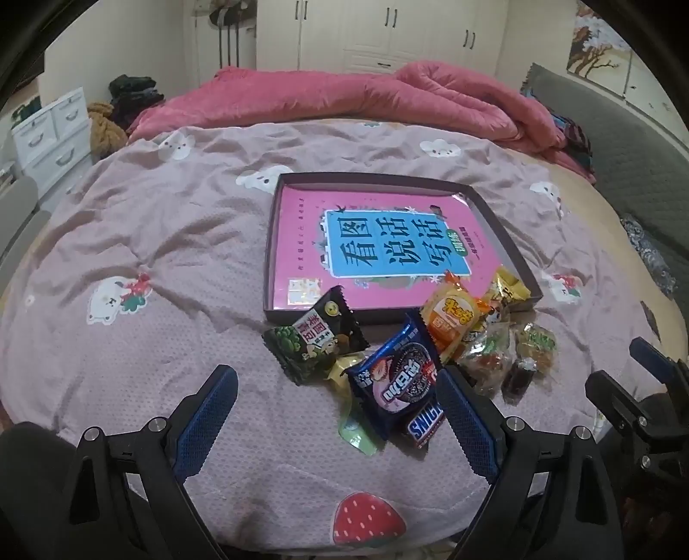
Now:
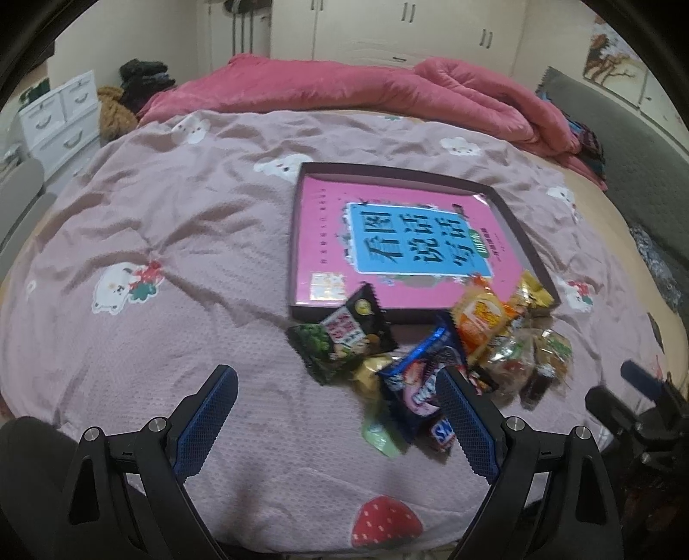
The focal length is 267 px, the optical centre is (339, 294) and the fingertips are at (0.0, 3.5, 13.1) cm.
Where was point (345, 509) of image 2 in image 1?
[324, 506]
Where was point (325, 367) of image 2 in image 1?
[299, 367]
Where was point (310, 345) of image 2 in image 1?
[284, 347]
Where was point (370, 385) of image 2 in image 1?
[342, 383]
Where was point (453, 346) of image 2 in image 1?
[421, 343]
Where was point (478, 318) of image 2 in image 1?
[449, 315]
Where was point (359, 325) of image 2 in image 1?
[328, 325]
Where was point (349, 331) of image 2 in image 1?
[319, 332]
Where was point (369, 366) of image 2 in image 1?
[341, 365]
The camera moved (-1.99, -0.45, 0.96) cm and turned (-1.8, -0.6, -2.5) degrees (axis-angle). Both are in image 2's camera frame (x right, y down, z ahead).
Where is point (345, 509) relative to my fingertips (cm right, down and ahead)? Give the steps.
Match in image 1: (324, 506)
Lens distortion: too large to triangulate
Depth: about 14.3 cm
Right of the camera: about 0.5 cm
Down from the camera: about 15.2 cm
Offset = (right, down, depth) - fingertips = (0.5, 15.2, 14.3) - (0.0, 3.5, 13.1) = (0.5, 11.7, 1.2) cm
Would the fingertips close on that exact spot? no
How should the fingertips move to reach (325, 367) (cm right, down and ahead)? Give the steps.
Match in image 1: (299, 367)
Lens distortion: small
Corrected for the turn = (299, 367) rotated by (1.8, 0.6, 2.5) degrees = (299, 356)
Shift in x = 299 - 325 = -26 px
Pixels from centre = 299 - 339 = -40 px
Depth = (focal length * move right - pixels from centre * move ahead) / shift = (267 * (-1.99) - (-40) * 0.96) / (-26) = (-531.33 - (-38.4)) / (-26) = -492.93 / (-26) = 19.0 cm
Right of the camera = (x - centre x) * depth / focal length = (325 - 339) * 19.0 / 267 = -1.0 cm
Down from the camera = (y - centre y) * depth / focal length = (367 - 294) * 19.0 / 267 = 5.2 cm
Offset = (right, down, depth) - fingertips = (-1.0, 5.2, 19.0) - (0.0, 3.5, 13.1) = (-1.0, 1.7, 5.9) cm
Would the fingertips close on that exact spot? no
